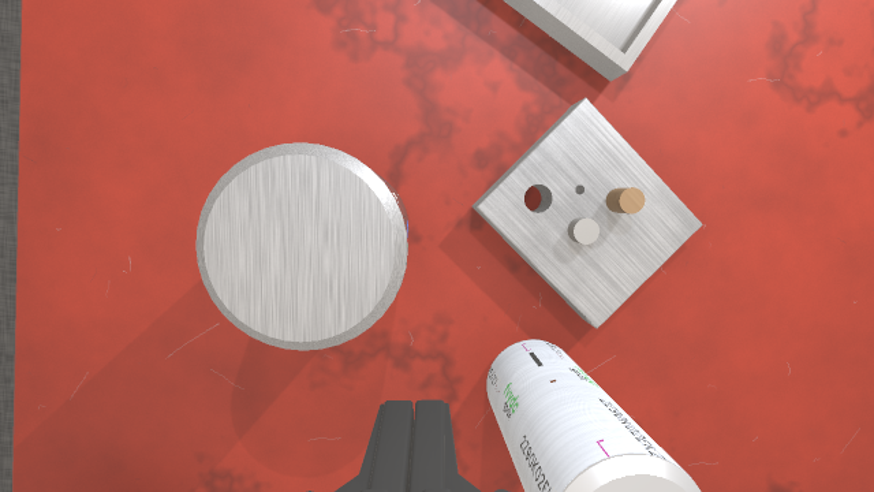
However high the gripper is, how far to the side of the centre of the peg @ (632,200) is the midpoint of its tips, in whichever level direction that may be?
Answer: 5.0 inches
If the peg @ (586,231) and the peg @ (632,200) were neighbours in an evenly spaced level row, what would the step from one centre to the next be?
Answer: 1.0 inches
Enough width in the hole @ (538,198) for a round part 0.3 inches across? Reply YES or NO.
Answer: YES
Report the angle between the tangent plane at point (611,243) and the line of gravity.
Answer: 90 deg
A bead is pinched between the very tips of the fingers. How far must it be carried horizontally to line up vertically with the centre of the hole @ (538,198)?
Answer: 3.7 inches
